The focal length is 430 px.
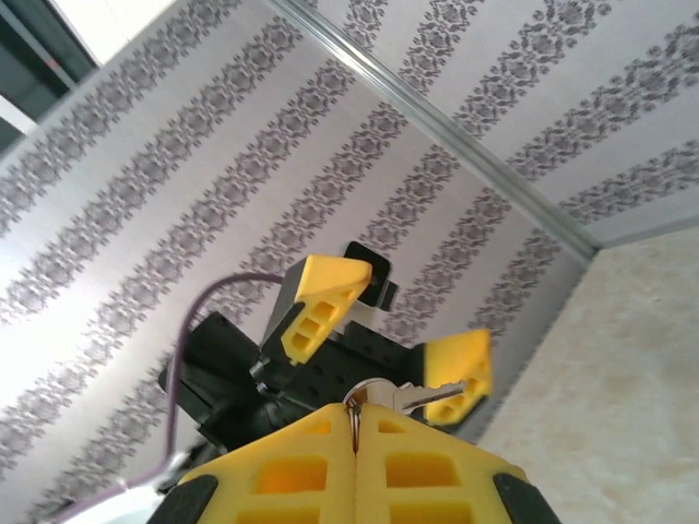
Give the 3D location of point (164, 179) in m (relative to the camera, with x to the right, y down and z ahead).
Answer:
(-0.339, -0.159, 0.782)

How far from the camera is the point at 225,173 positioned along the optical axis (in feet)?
2.626

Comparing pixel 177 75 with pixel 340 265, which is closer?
pixel 340 265

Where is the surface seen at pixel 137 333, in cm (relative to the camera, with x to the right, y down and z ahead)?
(-36.8, 11.6, 73.9)

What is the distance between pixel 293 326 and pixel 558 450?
0.482 metres

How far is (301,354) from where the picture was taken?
0.229 meters

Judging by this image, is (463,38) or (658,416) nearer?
(658,416)

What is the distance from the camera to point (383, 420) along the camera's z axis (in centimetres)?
8.3

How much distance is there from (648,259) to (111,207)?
0.895 metres

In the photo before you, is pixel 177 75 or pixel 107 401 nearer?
pixel 107 401

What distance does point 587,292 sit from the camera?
74.4 centimetres

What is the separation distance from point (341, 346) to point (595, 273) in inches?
25.66

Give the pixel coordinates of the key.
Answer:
[433,393]

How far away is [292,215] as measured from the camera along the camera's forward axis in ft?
2.652

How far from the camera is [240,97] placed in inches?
32.44

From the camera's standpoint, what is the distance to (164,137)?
792 millimetres

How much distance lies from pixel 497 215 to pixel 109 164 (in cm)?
74.3

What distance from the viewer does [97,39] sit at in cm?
242.1
